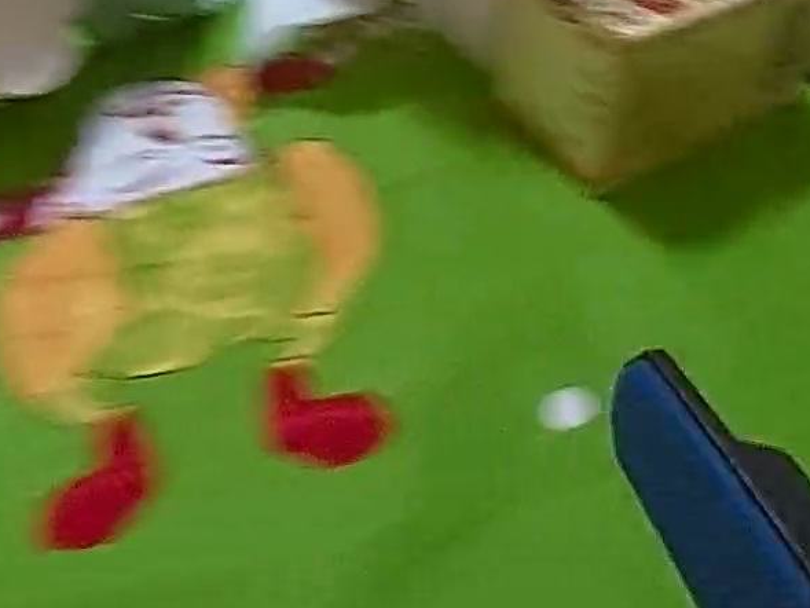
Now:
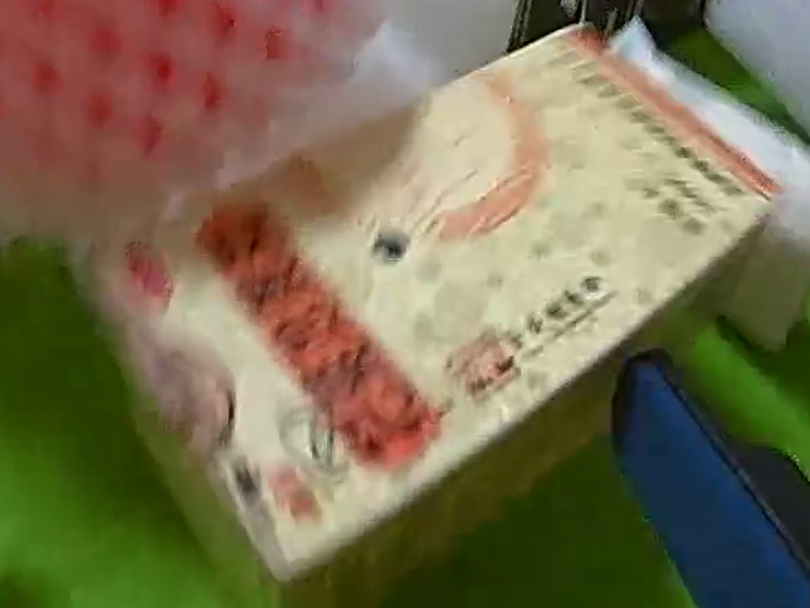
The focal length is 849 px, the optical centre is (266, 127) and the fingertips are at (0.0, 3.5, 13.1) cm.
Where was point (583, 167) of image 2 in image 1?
out of view
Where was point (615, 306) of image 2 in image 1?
out of view
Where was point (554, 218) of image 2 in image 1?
out of view
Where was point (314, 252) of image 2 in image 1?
out of view
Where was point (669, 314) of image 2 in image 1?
out of view
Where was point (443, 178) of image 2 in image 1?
out of view
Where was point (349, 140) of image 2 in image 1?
out of view
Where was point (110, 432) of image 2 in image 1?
[484, 104]
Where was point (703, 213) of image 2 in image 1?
out of view
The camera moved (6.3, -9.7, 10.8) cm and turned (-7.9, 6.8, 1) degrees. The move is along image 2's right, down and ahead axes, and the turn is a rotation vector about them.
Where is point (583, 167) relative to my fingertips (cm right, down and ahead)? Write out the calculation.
Same point in image 1: out of view, so can't triangulate
Depth by eye ~ 12.1 cm
Right of the camera ~ 4.8 cm
Down from the camera ~ 0.6 cm
Offset = (right, down, depth) - fingertips = (4.8, 0.6, 12.1) - (0.0, 3.5, 13.1) = (4.8, -2.9, -1.0) cm
Between the fingers? no
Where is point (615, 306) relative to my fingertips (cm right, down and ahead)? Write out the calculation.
Same point in image 1: out of view, so can't triangulate
Depth by eye ~ 10.4 cm
Right of the camera ~ 4.6 cm
Down from the camera ~ 2.4 cm
Offset = (right, down, depth) - fingertips = (4.6, 2.4, 10.4) - (0.0, 3.5, 13.1) = (4.6, -1.1, -2.7) cm
Between the fingers? no
